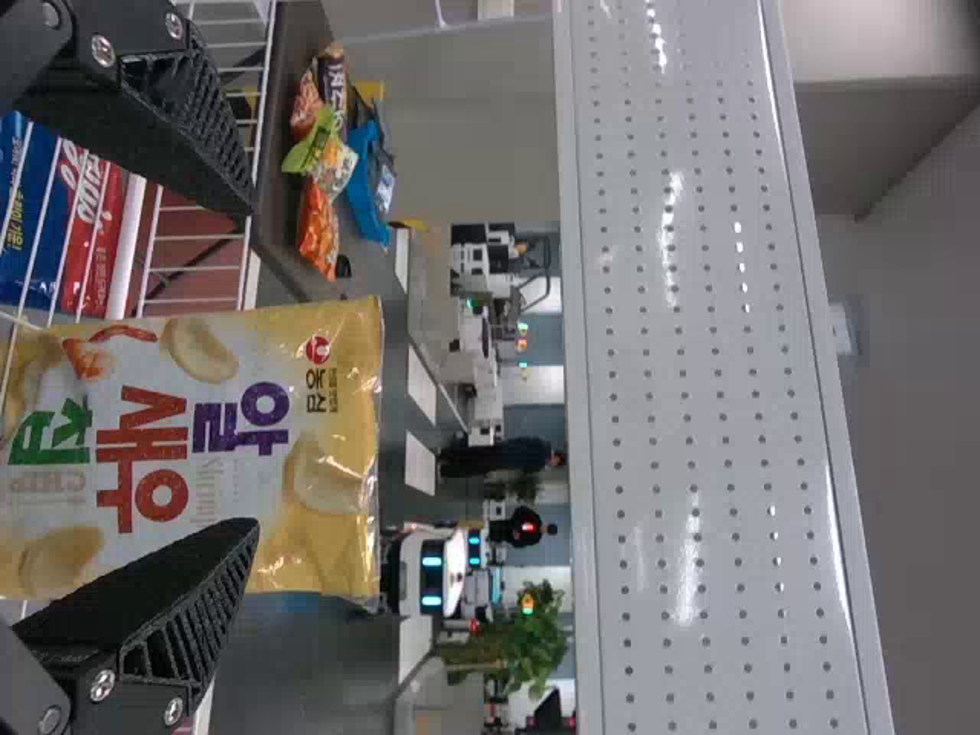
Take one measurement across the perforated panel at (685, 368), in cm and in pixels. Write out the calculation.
True span ≈ 18.6 cm
Edge pixels: (565, 374), (836, 362)
Span in the image = sqrt((836 - 565)^2 + (374 - 362)^2) = 271 px
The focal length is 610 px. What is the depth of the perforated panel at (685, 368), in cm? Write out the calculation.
Distance = focal length * true span / span in the image = 610 * 18.6 / 271 = 41.9 cm
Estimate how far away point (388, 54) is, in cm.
193.4
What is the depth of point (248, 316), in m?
0.37
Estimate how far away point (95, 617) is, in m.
0.11
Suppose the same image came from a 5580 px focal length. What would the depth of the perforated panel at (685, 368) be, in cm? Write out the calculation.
Distance = focal length * true span / span in the image = 5580 * 18.6 / 271 = 383.0 cm
